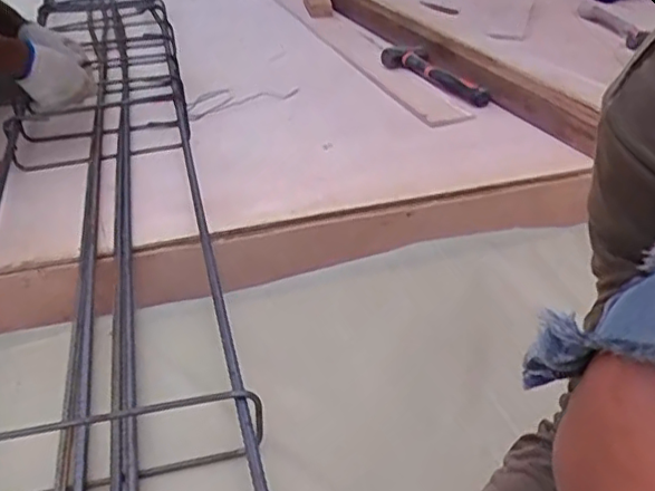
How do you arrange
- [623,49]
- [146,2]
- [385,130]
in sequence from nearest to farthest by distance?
[385,130]
[623,49]
[146,2]

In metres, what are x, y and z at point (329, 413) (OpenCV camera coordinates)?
(0.002, 0.177, 0.705)

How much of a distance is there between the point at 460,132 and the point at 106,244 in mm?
691

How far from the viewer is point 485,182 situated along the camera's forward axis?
1.146m

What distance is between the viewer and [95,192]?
115.1 cm

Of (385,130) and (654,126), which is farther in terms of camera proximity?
(385,130)

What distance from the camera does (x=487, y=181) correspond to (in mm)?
1145

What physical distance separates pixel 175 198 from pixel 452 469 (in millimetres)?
675

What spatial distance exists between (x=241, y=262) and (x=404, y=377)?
0.346 meters

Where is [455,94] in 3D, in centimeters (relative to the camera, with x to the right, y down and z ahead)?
(27.2, -32.1, 141.4)

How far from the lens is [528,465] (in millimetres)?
399

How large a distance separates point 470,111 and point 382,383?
785 mm

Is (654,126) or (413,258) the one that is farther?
(413,258)

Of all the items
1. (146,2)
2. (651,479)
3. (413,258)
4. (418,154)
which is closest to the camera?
(651,479)

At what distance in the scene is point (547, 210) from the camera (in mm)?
1154

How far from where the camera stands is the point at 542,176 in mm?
1140

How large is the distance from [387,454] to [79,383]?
0.371 m

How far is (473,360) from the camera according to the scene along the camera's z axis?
0.761 m

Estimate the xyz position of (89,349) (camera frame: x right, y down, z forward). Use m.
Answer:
(-0.287, 0.126, 0.810)

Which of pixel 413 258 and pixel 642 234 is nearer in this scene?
pixel 642 234

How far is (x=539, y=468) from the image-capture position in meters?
0.389

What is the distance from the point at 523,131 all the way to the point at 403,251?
17.60 inches

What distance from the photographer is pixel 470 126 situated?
1303 millimetres
